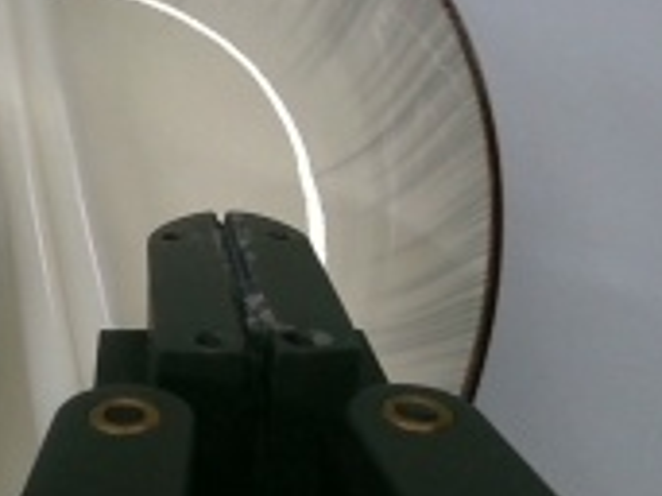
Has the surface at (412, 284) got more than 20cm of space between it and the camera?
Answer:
Nope.
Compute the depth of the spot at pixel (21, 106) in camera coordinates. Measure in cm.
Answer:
14.5cm.
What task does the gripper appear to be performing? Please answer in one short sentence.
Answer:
The gripper appears closed near a pale, round-edged object, but the exact task is unclear.
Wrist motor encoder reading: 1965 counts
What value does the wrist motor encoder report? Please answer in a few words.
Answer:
1965 counts.
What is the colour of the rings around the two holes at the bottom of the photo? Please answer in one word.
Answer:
Gold
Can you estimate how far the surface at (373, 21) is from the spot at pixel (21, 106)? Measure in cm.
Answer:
6.2cm.
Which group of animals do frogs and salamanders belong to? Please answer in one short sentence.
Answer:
Frogs and salamanders are amphibians.
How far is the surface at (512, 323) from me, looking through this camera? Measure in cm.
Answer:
13.9cm.
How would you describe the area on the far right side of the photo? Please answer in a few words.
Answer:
A plain, pale bluish-grey surface.
